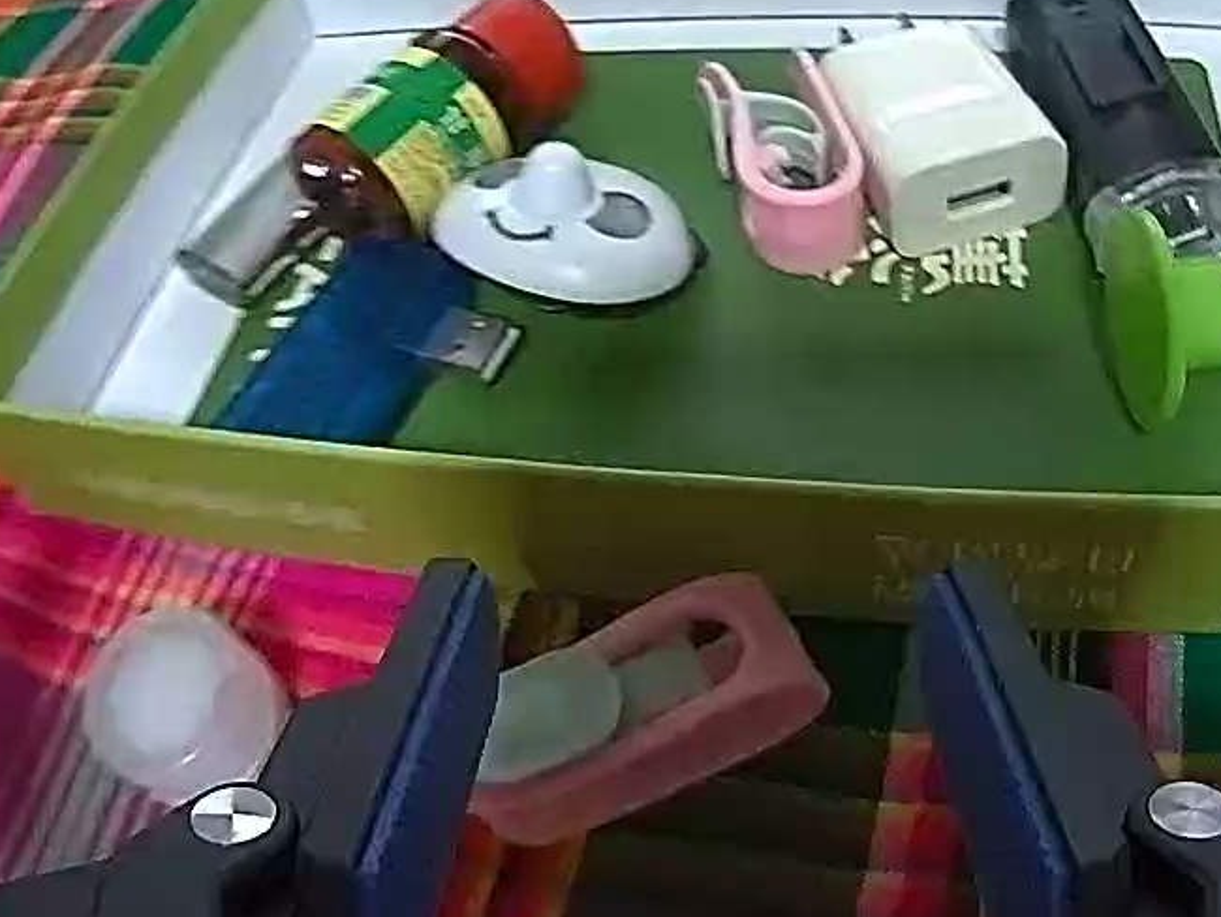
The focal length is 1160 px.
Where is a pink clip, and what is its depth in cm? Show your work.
Location: (795, 164)
Edge pixels: (728, 178), (858, 145)
Size in the image = √((858 - 728)² + (178 - 145)²) = 134 px
Physical size ≈ 2.4 cm
Distance = focal length × physical size / size in the image = 1160 × 2.4 / 134 = 20.8 cm
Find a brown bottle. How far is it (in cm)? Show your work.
Location: (493, 77)
Edge pixels: (217, 296), (560, 18)
Size in the image = √((560 - 217)² + (296 - 18)²) = 442 px
Physical size ≈ 8.6 cm
Distance = focal length × physical size / size in the image = 1160 × 8.6 / 442 = 22.6 cm
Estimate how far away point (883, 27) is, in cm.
24.5
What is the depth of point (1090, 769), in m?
0.083
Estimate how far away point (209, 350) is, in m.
0.208
